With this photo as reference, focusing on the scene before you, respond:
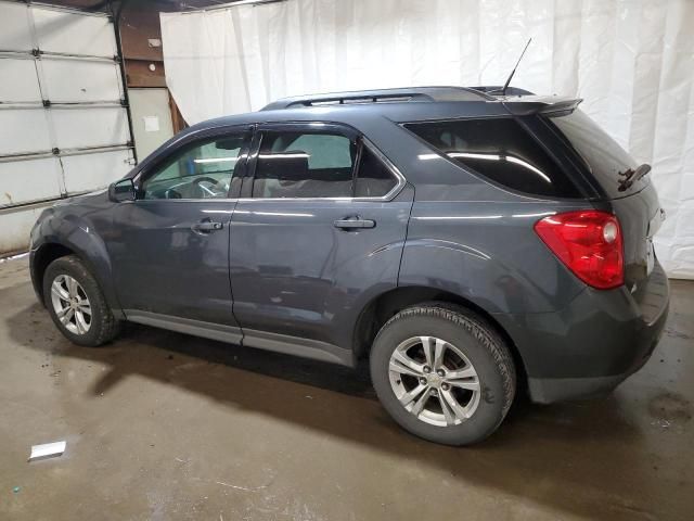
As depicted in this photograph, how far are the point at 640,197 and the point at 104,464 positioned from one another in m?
2.70

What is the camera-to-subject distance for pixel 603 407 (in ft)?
8.52

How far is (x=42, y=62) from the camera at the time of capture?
6.17 metres

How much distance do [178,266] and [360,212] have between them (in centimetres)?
121

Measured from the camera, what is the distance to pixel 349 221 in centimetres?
231

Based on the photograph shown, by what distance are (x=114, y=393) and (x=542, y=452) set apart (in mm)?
2373

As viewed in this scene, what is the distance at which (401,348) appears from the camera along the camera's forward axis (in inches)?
91.6

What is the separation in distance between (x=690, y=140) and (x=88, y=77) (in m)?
6.94

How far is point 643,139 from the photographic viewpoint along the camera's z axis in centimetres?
410

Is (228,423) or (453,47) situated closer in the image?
(228,423)

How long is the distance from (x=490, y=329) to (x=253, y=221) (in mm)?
1292

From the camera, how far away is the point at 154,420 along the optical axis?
2.68m

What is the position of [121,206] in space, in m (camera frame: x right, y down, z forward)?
(-1.39, -0.33, 3.09)

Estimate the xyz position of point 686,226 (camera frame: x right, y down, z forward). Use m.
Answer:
(2.83, -0.28, 4.17)

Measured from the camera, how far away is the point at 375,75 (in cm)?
506

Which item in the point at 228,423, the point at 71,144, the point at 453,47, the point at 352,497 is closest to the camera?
the point at 352,497

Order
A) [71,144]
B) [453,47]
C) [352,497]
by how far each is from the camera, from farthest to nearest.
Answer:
[71,144]
[453,47]
[352,497]

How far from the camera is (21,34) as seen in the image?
5887 mm

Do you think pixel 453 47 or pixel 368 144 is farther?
pixel 453 47

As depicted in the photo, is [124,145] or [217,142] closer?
[217,142]

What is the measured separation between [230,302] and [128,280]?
0.81 m

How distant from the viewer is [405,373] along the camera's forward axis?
237cm

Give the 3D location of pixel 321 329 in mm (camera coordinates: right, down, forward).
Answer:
(-128, 347, 2521)
